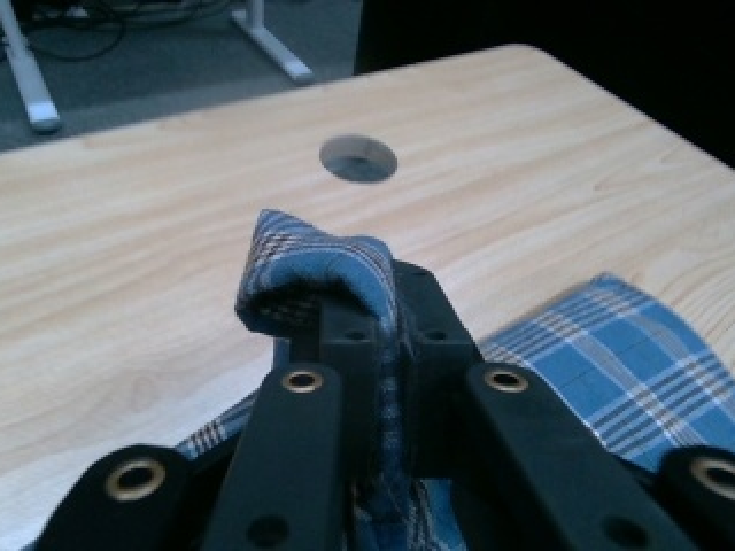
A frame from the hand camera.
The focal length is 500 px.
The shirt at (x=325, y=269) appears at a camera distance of 0.088 m.
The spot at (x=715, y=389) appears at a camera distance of 0.221 m.
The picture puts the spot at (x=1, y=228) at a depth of 0.231 m.
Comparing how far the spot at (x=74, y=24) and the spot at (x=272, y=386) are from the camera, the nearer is the spot at (x=272, y=386).
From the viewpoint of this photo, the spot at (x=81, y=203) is 0.251 m away.
